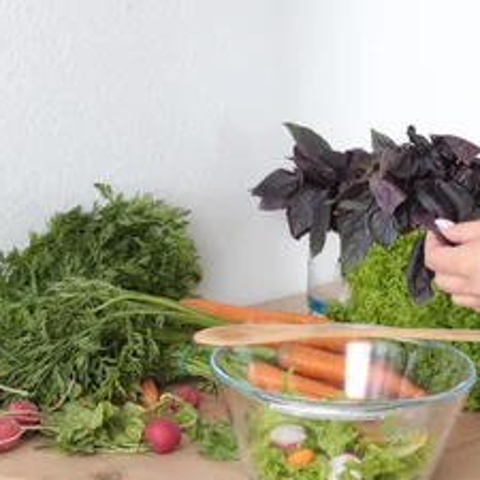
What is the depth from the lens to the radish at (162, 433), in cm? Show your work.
Edges: (143, 436), (181, 436)
Real span parallel to the image plane ~ 3.7 cm
Span in pixels = 181 - 143 = 38 px
Focal length ~ 1630 px
Distance = focal length * real span / span in pixels = 1630 * 3.7 / 38 = 158.7 cm
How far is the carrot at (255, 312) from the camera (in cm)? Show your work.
Edges: (181, 300), (330, 322)
Real span parallel to the image plane ~ 17.2 cm
Span in pixels = sqrt((330 - 181)**2 + (322 - 300)**2) = 151 px
Distance = focal length * real span / span in pixels = 1630 * 17.2 / 151 = 185.7 cm
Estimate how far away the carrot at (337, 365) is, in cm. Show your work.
Edges: (276, 355), (424, 393)
Real span parallel to the image plane ~ 15.1 cm
Span in pixels = sqrt((424 - 276)**2 + (393 - 355)**2) = 153 px
Distance = focal length * real span / span in pixels = 1630 * 15.1 / 153 = 160.9 cm
